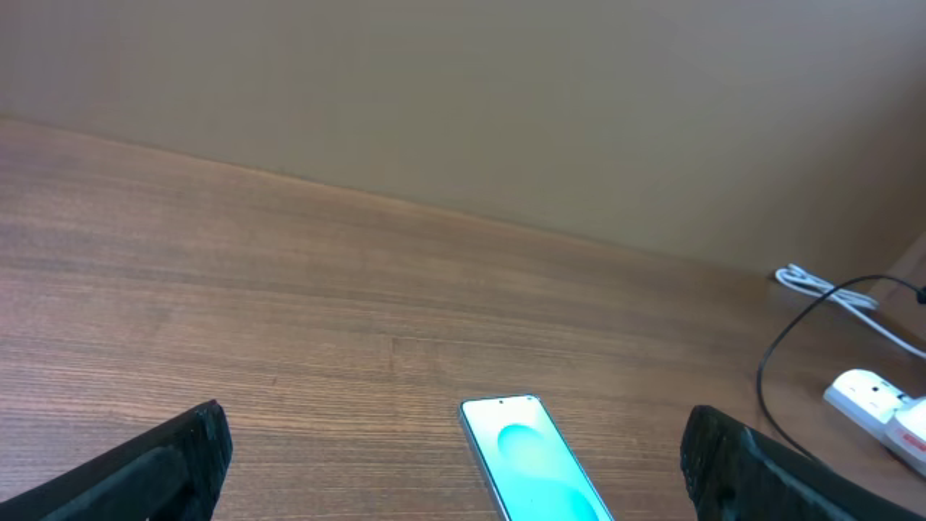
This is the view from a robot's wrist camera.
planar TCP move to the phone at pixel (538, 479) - right by 5 centimeters; down by 19 centimeters
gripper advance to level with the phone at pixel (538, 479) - 14 centimeters
